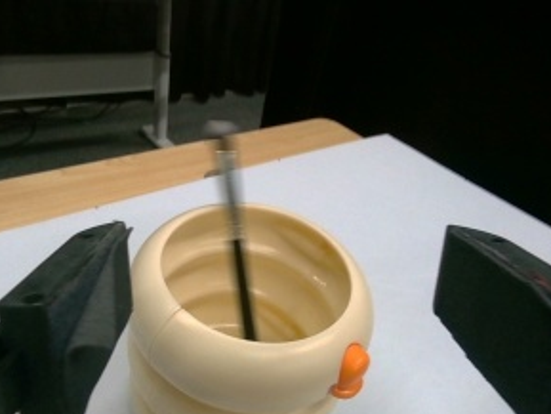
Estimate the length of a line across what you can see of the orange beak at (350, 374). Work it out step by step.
Real span ≈ 2.0 cm
Edge pixels: (343, 397), (361, 345)
Span in pixels = √((361 − 343)² + (397 − 345)²) = 55 px
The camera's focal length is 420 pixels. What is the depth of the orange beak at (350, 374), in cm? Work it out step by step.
Depth = focal length × real span / span in pixels = 420 × 2.0 / 55 = 15.3 cm
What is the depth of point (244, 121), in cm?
220.5
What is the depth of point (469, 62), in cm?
106.2
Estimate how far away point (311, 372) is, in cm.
14.1
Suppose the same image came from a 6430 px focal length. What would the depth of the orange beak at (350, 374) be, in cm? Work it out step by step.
Depth = focal length × real span / span in pixels = 6430 × 2.0 / 55 = 233.8 cm
